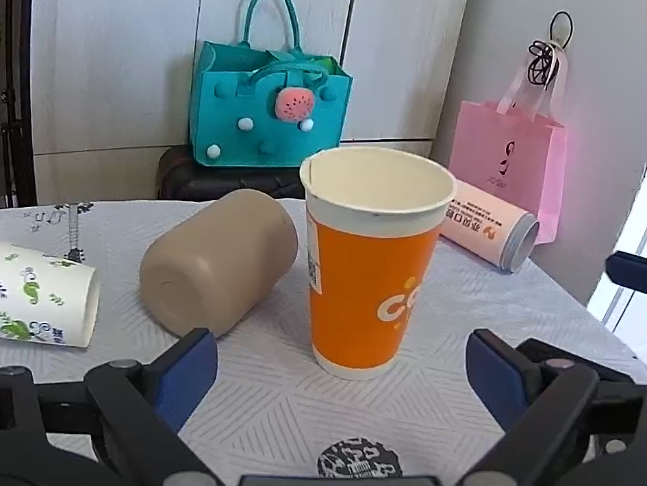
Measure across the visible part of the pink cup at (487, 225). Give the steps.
Real span ≈ 6.1 cm
Endpoints: (474, 254), (501, 198)
Span in pixels = sqrt((501 - 474)^2 + (254 - 198)^2) = 62 px
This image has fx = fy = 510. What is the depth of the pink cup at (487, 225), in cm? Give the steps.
Distance = focal length * real span / span in pixels = 510 * 6.1 / 62 = 50.2 cm
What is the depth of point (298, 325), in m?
0.361
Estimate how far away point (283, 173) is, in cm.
99.3
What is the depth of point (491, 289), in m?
0.456
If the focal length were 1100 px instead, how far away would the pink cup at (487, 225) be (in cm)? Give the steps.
Distance = focal length * real span / span in pixels = 1100 * 6.1 / 62 = 108.2 cm
